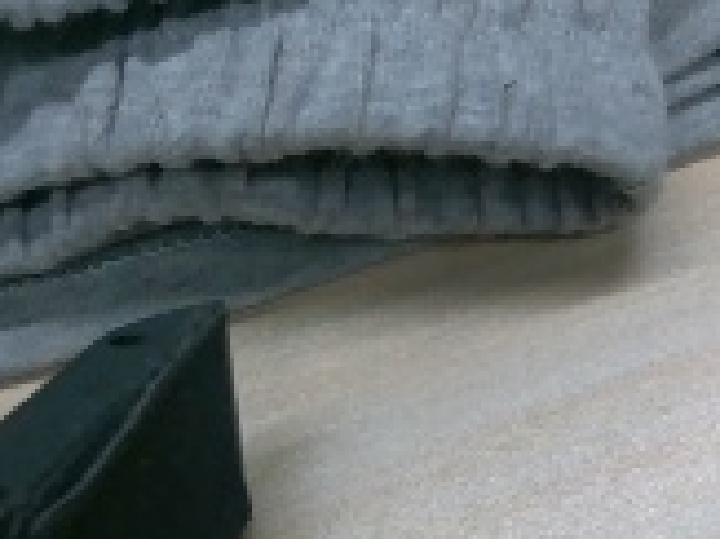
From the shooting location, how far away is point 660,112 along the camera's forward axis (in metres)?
0.11

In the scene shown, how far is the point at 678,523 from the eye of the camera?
3.78 inches

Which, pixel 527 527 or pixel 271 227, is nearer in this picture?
pixel 527 527

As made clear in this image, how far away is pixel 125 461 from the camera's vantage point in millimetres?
73

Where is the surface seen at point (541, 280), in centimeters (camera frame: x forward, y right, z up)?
(11.5, 2.2, -0.1)

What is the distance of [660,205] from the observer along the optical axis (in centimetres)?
11.9

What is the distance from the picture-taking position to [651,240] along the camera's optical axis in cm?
11.6

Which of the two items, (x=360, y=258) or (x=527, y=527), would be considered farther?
(x=360, y=258)

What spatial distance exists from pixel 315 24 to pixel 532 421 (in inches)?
1.97

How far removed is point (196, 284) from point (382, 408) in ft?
0.09

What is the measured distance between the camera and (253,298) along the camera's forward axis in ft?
0.39

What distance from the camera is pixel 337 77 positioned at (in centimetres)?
10.3

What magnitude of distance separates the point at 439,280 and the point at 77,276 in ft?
0.14

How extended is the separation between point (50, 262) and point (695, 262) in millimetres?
74

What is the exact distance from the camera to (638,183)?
10.4cm

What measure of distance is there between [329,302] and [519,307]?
0.90 inches

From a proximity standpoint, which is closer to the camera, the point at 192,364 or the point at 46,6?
the point at 192,364

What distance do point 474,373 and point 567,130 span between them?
0.03m

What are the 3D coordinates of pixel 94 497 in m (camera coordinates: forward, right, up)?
(0.069, -0.018, -0.015)

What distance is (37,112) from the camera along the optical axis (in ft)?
0.37

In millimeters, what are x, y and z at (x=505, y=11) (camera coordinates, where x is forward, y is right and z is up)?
(111, 17, 30)
